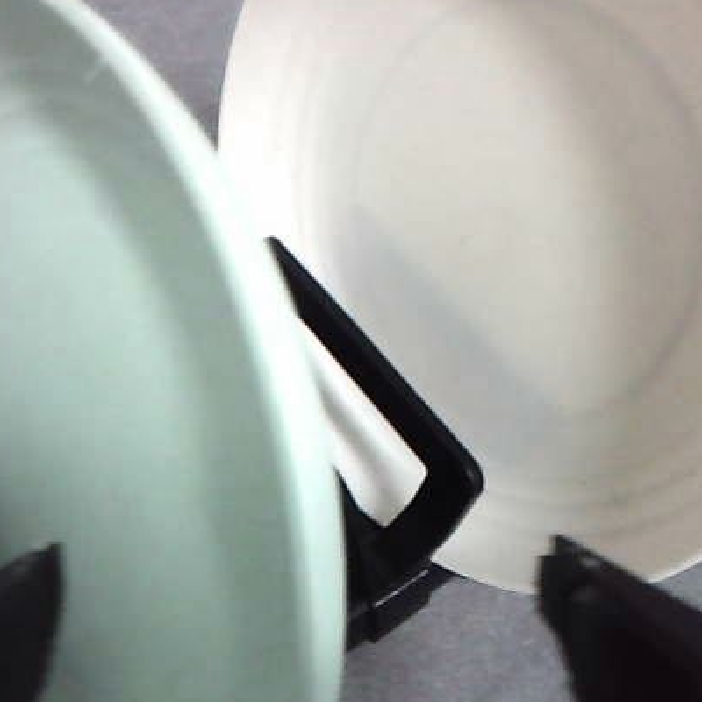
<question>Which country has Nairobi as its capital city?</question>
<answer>Nairobi is the capital city of Kenya.</answer>
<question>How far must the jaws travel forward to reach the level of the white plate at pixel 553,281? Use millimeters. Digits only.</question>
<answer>101</answer>
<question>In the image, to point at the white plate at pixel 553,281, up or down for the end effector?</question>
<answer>up</answer>
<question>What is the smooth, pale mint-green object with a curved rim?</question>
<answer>A plate or shallow bowl</answer>
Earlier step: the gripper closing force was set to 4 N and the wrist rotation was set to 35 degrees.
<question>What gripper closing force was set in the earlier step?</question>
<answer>The gripper closing force was set to 4 N.</answer>
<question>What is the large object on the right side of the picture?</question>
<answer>It is a round, off-white plate.</answer>
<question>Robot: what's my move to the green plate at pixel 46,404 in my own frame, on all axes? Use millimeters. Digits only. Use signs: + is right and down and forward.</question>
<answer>(-58, -9, 52)</answer>
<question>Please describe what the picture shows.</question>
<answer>The picture shows a mint-green dish on the left and an off-white plate on the right, with a black angular frame between them, above a grey surface.</answer>
